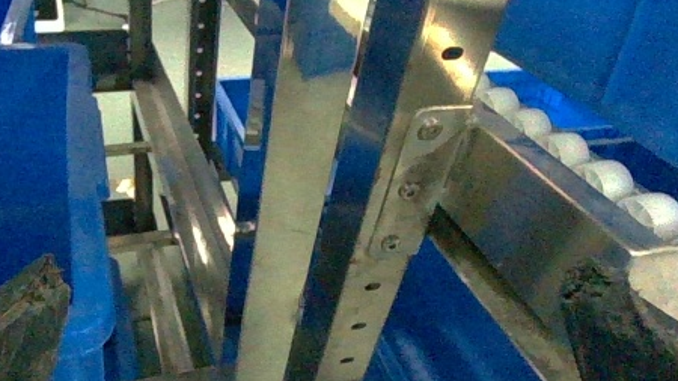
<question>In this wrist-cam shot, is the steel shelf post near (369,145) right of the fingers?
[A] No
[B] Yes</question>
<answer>B</answer>
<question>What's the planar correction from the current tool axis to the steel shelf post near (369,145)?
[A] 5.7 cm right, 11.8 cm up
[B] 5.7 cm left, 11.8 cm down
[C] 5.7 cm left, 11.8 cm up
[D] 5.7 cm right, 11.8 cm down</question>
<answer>D</answer>
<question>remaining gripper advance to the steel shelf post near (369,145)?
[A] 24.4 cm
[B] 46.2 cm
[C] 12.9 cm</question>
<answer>A</answer>
